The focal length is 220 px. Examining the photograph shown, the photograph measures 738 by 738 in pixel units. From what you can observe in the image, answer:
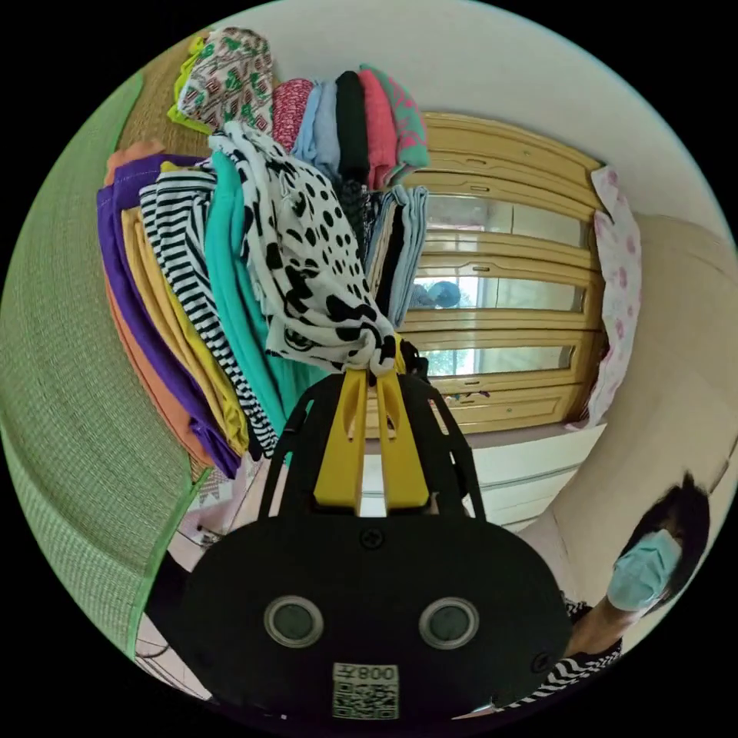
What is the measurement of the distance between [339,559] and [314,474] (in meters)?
0.03

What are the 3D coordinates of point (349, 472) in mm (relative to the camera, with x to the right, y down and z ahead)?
(-9, 33, 70)

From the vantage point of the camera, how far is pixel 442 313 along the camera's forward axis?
3.312 ft

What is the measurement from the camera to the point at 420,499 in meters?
0.06

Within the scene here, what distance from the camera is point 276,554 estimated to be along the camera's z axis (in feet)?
0.14

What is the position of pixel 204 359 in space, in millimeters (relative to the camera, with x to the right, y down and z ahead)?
(-194, -19, 201)

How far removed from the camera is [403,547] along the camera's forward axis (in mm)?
45

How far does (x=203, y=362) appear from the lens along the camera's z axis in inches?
7.96

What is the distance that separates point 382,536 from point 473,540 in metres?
0.03

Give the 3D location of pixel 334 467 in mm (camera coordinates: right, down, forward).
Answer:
(-14, 32, 71)

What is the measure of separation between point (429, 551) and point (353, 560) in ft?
0.06

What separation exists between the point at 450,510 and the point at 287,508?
5.1 centimetres

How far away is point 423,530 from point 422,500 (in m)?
0.01

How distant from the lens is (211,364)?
207 mm

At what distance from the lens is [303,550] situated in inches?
1.70

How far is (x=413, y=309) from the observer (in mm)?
1020

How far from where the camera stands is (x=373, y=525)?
0.164 feet

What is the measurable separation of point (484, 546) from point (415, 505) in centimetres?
2.5
